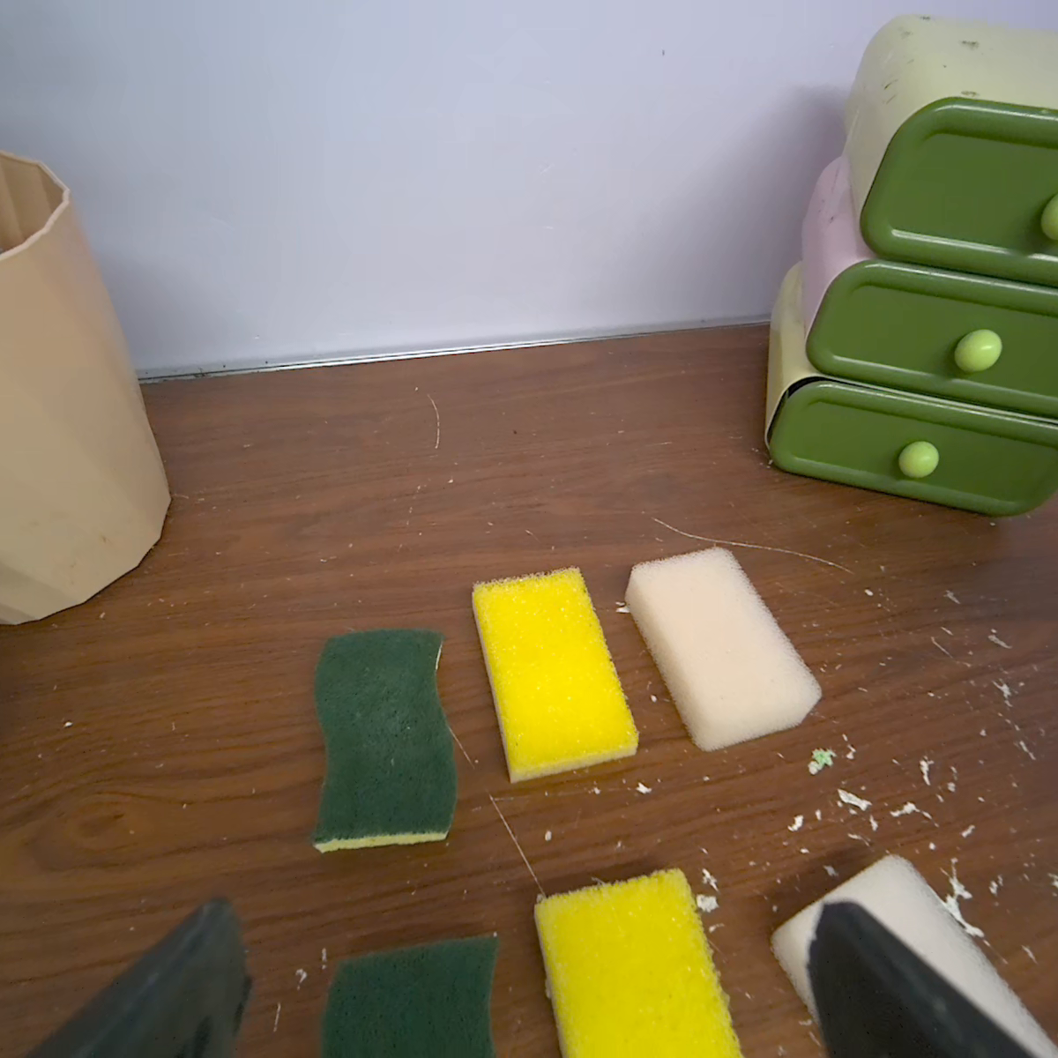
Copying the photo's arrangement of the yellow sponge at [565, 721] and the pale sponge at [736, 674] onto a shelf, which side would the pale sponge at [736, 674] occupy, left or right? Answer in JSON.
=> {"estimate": "right"}
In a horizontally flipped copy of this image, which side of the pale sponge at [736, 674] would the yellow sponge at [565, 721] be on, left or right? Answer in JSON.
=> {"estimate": "right"}
